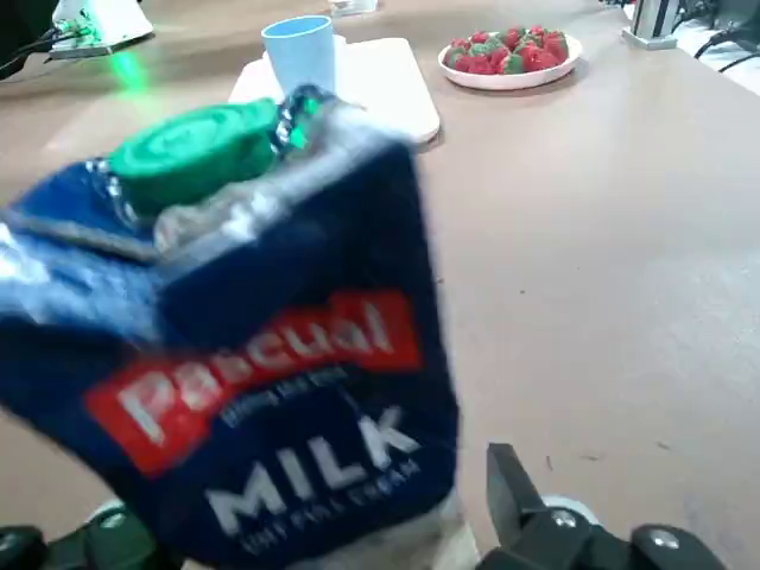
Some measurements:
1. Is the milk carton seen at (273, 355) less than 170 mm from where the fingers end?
yes
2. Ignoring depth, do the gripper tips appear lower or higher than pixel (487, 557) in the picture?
higher
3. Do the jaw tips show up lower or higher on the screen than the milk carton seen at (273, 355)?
lower
